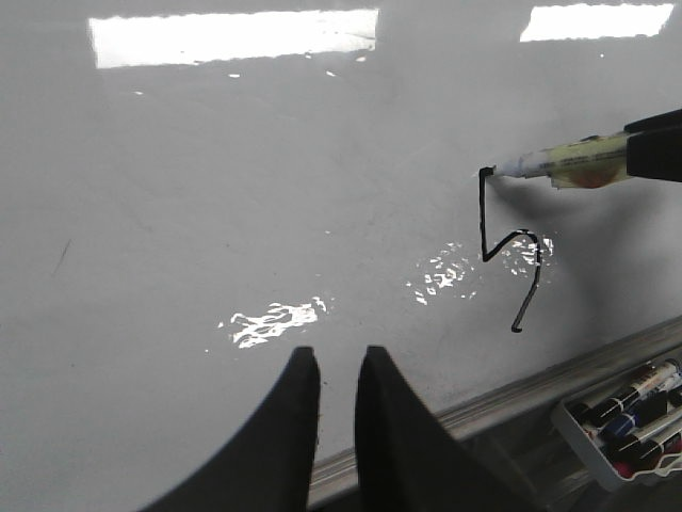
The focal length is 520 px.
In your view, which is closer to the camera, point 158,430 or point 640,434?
point 158,430

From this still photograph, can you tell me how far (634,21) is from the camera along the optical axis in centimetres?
41.0

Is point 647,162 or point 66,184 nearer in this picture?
point 66,184

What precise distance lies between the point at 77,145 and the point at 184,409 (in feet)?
0.430

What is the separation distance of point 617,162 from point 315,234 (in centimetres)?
17.2

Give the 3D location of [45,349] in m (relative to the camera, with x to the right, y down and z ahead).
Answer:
(-0.127, 0.049, 0.228)

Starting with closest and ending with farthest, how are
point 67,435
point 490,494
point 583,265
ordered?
point 490,494, point 67,435, point 583,265

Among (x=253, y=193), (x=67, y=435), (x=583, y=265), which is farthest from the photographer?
(x=583, y=265)

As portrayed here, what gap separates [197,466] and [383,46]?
0.814ft

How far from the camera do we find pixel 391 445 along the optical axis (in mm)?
76

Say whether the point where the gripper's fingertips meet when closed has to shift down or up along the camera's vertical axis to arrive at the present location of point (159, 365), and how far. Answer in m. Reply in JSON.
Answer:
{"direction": "down", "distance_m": 0.028}

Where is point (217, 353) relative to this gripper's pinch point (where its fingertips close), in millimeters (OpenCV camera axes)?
(-60, 25, 141)

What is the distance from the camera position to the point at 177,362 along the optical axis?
0.250 meters

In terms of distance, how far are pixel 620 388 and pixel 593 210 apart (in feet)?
0.831

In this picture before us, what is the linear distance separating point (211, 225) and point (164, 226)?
0.072 ft

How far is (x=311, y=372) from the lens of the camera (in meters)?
0.098

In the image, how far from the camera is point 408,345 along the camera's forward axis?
30.2cm

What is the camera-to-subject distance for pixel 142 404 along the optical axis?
24.2cm

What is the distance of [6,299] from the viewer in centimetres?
22.4

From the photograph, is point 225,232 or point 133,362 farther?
point 225,232

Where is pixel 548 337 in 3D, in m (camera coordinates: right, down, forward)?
(0.135, 0.067, 0.346)

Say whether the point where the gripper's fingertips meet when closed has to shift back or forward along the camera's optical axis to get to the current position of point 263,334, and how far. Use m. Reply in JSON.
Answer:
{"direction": "forward", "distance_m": 0.151}

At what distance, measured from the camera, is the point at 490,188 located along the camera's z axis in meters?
0.338

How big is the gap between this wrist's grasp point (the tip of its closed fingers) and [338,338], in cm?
17.0

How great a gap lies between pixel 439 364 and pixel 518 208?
11.6 cm

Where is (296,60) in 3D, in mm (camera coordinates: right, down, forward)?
(-25, -96, 289)

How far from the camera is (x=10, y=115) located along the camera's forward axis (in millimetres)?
230
